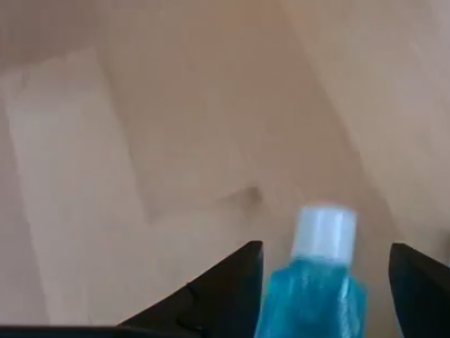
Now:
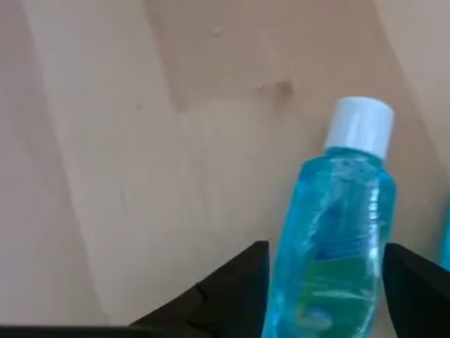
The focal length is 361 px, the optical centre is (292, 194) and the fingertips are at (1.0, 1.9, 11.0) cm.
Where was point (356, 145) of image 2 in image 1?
[321, 253]
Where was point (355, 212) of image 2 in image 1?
[326, 321]
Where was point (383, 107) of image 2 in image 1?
[344, 214]
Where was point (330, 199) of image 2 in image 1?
[300, 309]
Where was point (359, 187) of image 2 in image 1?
[328, 294]
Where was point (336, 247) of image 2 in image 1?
out of view
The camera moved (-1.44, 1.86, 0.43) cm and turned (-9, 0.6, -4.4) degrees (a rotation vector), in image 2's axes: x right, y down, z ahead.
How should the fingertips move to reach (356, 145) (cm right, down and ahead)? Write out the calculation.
Same point in image 1: (321, 253)
Lens distortion: small
With the camera's turn undone = (321, 253) rotated by (9, -0.6, 4.4) degrees = (314, 198)
Shift in y = 198 − 145 = 53 px
Pixels from centre = 198 − 194 = 4 px
Depth = (focal length × move down − pixels from centre × move ahead) / shift = (361 × 1.86 − 4 × 0.43) / 53 = (671.46 − 1.72) / 53 = 669.74 / 53 = 12.6 cm
Right of the camera = (x − centre x) × depth / focal length = (356 − 292) × 12.6 / 361 = 2.2 cm
Down from the camera = (y − centre y) × depth / focal length = (145 − 194) × 12.6 / 361 = -1.7 cm
From the fingertips = (right, down, depth) − fingertips = (2.2, -1.7, 12.6) − (1.0, 1.9, 11.0) = (1.2, -3.6, 1.6) cm
If I closed now, would that point be between the fingertips? no
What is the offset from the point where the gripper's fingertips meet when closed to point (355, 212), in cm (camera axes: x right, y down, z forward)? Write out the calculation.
Same point in image 1: (326, 321)
Lens distortion: small
With the camera's turn undone = (326, 321) rotated by (9, -0.6, 4.4) degrees = (314, 262)
Shift in y = 262 − 212 = 50 px
Pixels from centre = 262 − 194 = 68 px
Depth = (focal length × move down − pixels from centre × move ahead) / shift = (361 × 1.86 − 68 × 0.43) / 50 = (671.46 − 29.24) / 50 = 642.22 / 50 = 12.8 cm
Right of the camera = (x − centre x) × depth / focal length = (355 − 292) × 12.8 / 361 = 2.2 cm
Down from the camera = (y − centre y) × depth / focal length = (212 − 194) × 12.8 / 361 = 0.6 cm
From the fingertips = (right, down, depth) − fingertips = (2.2, 0.6, 12.8) − (1.0, 1.9, 11.0) = (1.2, -1.3, 1.8) cm
If I closed now, would that point be between the fingertips? no
